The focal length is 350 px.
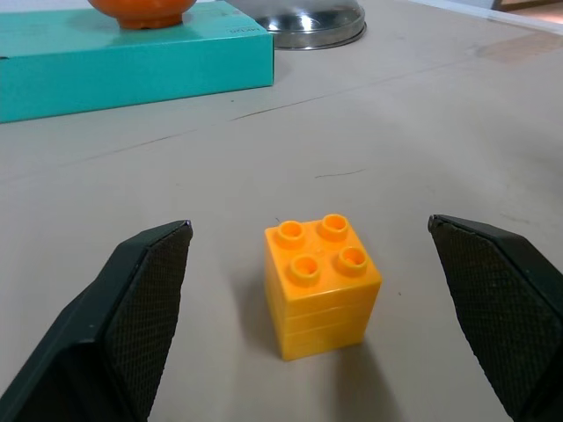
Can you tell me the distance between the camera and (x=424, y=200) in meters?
0.198

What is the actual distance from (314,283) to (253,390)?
0.143 ft

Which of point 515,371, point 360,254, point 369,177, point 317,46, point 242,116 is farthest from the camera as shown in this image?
point 317,46

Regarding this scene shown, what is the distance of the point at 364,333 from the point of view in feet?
0.435

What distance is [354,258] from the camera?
11.6cm

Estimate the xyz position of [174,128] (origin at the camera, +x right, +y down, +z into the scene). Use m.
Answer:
(-0.082, -0.064, 0.266)

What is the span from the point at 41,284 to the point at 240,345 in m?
0.092

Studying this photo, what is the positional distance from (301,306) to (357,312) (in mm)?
22

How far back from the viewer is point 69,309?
0.060 meters

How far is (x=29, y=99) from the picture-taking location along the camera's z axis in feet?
0.840

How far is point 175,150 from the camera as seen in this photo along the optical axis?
241 mm

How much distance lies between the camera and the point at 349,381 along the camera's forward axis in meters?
0.119

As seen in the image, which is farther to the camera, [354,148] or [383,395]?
[354,148]

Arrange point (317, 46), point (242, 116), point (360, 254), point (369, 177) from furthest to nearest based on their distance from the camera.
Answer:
1. point (317, 46)
2. point (242, 116)
3. point (369, 177)
4. point (360, 254)

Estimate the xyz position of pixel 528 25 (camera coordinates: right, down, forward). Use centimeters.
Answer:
(38.4, -29.0, 53.3)

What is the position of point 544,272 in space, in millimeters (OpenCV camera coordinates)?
(50, 11, 65)

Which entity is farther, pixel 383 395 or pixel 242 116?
pixel 242 116

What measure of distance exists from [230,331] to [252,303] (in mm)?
15

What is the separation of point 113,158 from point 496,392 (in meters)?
0.237

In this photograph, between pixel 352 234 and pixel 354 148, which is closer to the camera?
pixel 352 234

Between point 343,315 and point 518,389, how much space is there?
0.056 m

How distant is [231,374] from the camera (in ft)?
0.393

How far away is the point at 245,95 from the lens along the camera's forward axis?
31.5 cm
